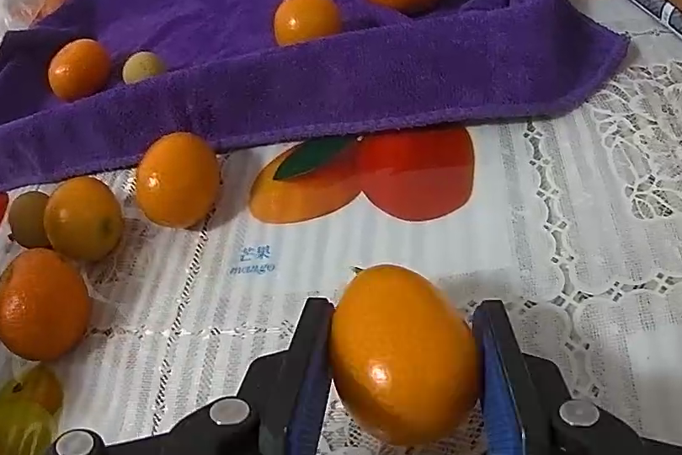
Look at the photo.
Hey, can you tell me whether the large oval orange fruit at pixel [401, 349] is closer to the camera or farther from it than the small orange at pixel [40, 300]?
A) farther
B) closer
B
Is the large oval orange fruit at pixel [401, 349] narrow enough to fit between fingers with a 5 centimeters opening?
A) No
B) Yes
B
Against the large oval orange fruit at pixel [401, 349], is the small orange at pixel [40, 300] positioned right or left in this shot?
A) left
B) right
A
